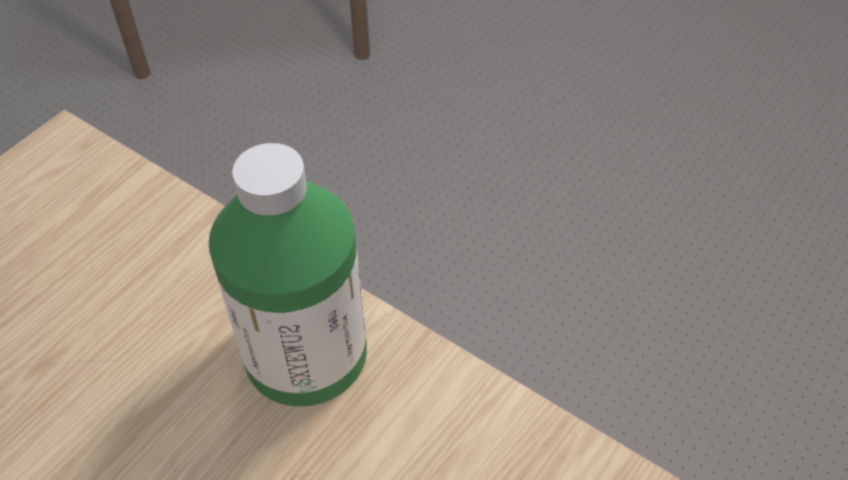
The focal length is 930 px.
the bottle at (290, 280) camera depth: 41.0 cm.
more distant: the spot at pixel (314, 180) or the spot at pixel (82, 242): The spot at pixel (314, 180).
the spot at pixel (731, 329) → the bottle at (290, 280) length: 99.3 cm.
